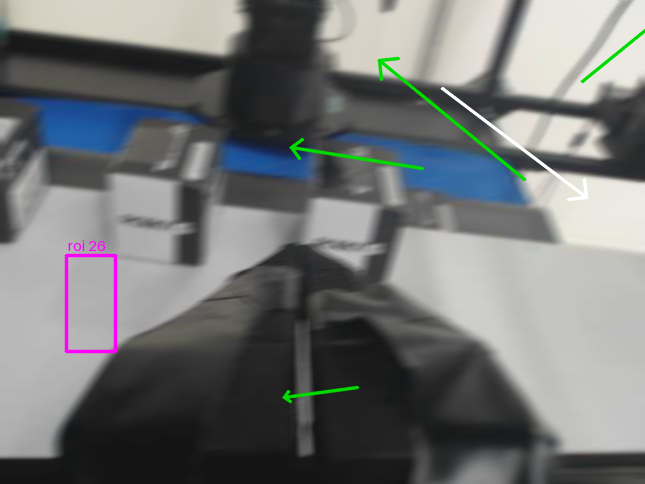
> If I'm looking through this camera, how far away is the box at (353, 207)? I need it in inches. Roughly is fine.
~13 in.
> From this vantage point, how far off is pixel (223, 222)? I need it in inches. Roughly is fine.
~15 in.
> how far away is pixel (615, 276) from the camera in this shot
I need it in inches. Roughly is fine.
~16 in.
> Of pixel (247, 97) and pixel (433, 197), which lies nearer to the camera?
Pixel (433, 197).
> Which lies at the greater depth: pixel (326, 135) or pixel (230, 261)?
Pixel (326, 135).
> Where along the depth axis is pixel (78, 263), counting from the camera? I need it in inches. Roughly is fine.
~13 in.
